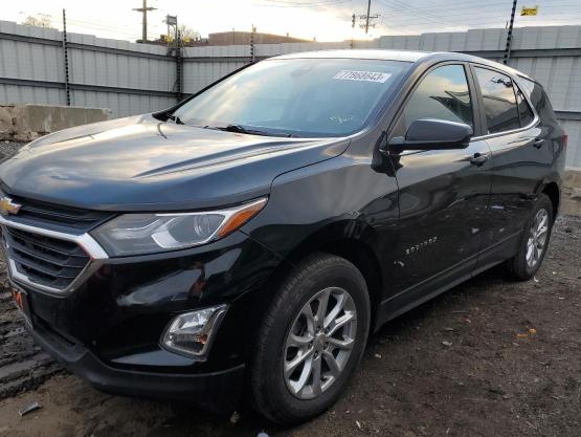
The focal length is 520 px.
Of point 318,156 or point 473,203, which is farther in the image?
point 473,203

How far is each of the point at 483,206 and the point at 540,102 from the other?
1.85 meters

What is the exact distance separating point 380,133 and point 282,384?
1.37m

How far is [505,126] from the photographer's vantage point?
13.3ft

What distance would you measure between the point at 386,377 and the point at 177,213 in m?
1.74

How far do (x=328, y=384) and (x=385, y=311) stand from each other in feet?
1.87

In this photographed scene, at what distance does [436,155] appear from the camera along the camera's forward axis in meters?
3.12

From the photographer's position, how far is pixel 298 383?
2.44 meters

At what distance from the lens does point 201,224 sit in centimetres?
200

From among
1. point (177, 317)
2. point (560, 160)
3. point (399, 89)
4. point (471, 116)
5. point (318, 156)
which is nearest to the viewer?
point (177, 317)

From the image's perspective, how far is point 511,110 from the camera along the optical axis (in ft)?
13.9

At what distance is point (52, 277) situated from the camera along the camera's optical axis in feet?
6.82

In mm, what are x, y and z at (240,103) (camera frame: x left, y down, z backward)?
(328, -750, -3422)

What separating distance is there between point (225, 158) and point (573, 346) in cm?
287

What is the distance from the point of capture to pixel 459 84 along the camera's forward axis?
3629 mm

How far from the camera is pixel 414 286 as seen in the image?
3.10 metres

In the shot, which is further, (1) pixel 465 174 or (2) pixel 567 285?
(2) pixel 567 285

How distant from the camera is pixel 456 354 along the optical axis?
341cm

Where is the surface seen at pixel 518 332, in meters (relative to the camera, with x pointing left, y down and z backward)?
(-1.66, 0.83, -3.82)

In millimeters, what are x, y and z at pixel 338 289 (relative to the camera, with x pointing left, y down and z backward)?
(-230, 341, -2508)

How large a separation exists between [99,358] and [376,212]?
1432 mm

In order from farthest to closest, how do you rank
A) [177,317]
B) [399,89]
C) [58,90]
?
[58,90] > [399,89] > [177,317]

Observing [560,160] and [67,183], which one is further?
[560,160]
